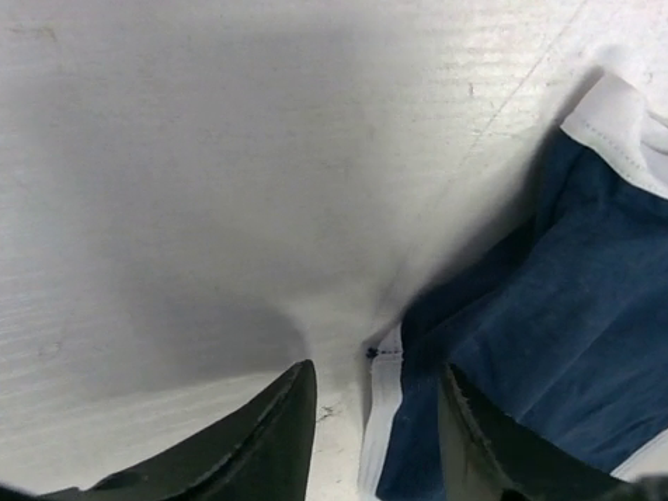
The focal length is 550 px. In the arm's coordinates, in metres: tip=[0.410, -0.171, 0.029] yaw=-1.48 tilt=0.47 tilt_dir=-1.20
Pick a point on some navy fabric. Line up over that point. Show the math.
Navy fabric: at (639, 337)
Where the gripper would land: (358, 338)
Error right in the picture ≈ 0.126 m
Error up in the picture ≈ -0.056 m
Picture right, in the arm's axes = (cos(yaw), sin(yaw)) = (cos(-1.48), sin(-1.48)) = (0.091, -0.996)
Picture up, in the arm's axes = (-sin(yaw), cos(yaw)) = (0.996, 0.091)
Move = error right · picture right + error up · picture up = 0.126 · (0.091, -0.996) + (-0.056) · (0.996, 0.091) = (-0.044, -0.131) m
New position = tip + move = (0.410, -0.171) + (-0.044, -0.131) = (0.366, -0.302) m
Length of the move = √((-0.044)² + (-0.131)²) = 0.138 m
Lined up to begin with (within 0.02 m)? 0.138 ≥ 0.02, so no
